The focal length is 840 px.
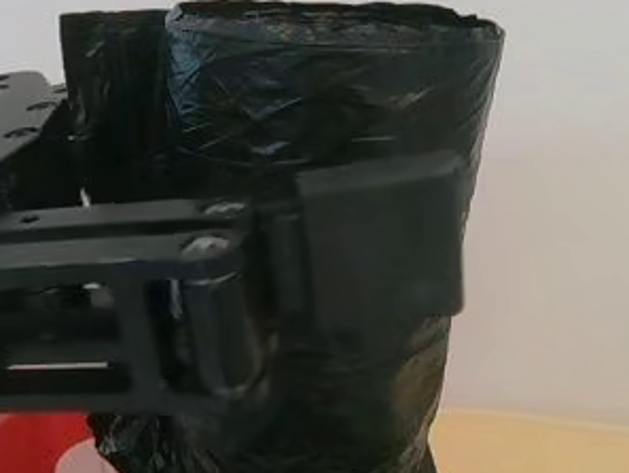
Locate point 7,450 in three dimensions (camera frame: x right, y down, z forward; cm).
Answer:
(-14.0, 9.7, 36.4)

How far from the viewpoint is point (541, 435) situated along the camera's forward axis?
347 mm

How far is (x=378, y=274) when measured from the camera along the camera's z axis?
0.323ft

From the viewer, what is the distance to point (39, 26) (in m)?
0.425

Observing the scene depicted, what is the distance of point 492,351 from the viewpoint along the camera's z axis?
15.80 inches

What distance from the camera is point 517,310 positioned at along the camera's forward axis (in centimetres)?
39.3

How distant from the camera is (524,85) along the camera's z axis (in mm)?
364

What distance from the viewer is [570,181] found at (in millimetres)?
369

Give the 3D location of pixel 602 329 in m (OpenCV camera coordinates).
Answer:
(0.128, 0.042, 0.383)

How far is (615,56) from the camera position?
35.0 cm

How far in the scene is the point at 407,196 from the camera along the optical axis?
0.313 ft

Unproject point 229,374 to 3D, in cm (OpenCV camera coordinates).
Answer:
(-1.0, 1.5, 9.2)
